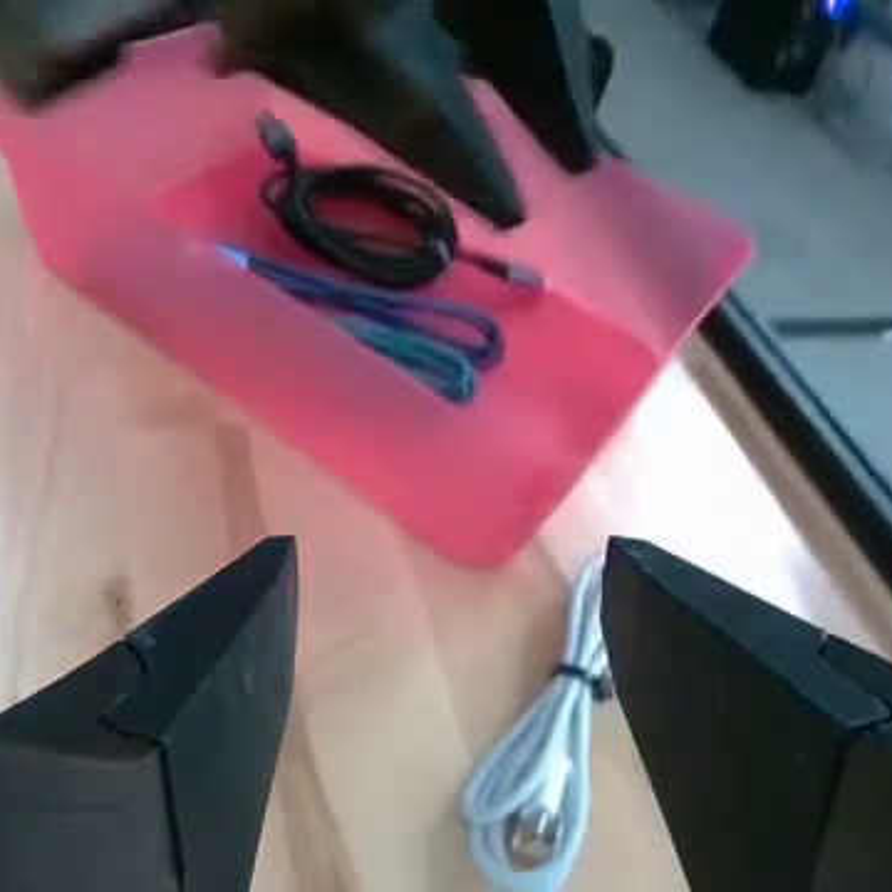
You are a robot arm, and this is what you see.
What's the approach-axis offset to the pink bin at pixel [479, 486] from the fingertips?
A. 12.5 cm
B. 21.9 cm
A

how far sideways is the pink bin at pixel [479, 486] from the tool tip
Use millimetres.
16 mm to the right

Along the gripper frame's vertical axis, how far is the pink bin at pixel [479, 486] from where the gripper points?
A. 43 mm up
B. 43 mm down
B

